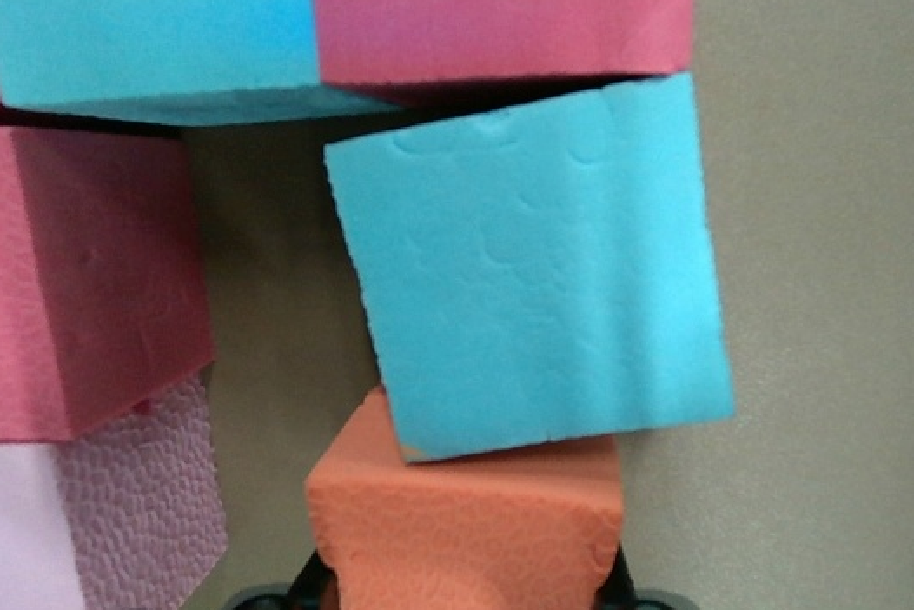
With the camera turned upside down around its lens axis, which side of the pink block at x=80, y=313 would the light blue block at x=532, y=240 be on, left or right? Left
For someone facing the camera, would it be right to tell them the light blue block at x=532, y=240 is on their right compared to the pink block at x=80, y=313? No
